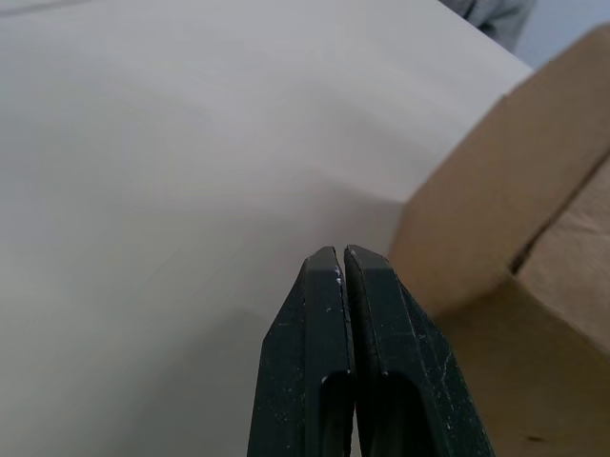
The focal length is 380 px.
Estimate the real-world distance between pixel <355, 273> and pixel <558, 188>. 4.1 centimetres
How far away does pixel <592, 222> sit from the point where this was shot? 6.3 centimetres
Where along the depth axis is pixel <334, 300>, counting from the camera? 6.8 centimetres
